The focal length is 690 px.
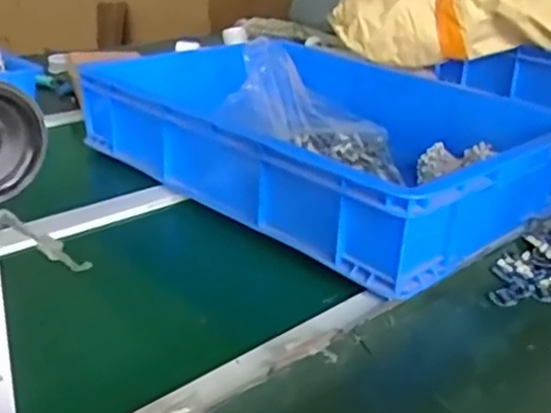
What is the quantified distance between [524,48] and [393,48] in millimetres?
247

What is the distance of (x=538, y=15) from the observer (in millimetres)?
1231

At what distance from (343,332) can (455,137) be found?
0.513 meters

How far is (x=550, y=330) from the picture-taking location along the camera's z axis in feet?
2.133

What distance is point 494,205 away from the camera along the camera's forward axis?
748 millimetres

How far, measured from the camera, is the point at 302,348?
582 mm

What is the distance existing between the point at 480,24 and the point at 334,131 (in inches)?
19.90

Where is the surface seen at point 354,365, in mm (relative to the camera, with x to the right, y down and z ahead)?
(67, 136, 583)

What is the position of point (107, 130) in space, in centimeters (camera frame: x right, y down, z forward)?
(-23.4, -10.7, 96.6)

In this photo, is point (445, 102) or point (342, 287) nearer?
point (342, 287)

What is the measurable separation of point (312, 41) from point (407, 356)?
116.8 cm

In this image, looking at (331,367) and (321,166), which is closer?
(331,367)

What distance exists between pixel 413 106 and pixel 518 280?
431 millimetres

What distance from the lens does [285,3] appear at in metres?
2.611

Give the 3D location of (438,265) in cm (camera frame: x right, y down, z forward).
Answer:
(16.9, 6.1, 70.7)

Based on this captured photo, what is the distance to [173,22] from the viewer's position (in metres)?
2.531

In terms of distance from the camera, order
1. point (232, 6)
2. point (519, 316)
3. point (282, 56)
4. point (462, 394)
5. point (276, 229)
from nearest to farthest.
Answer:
point (462, 394), point (519, 316), point (276, 229), point (282, 56), point (232, 6)

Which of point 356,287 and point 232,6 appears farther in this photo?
point 232,6

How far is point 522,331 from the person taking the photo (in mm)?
647

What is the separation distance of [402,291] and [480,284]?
0.109 meters

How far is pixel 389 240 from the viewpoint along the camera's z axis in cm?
65.4

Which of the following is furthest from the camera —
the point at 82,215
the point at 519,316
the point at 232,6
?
the point at 232,6

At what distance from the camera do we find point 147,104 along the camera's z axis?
882 millimetres
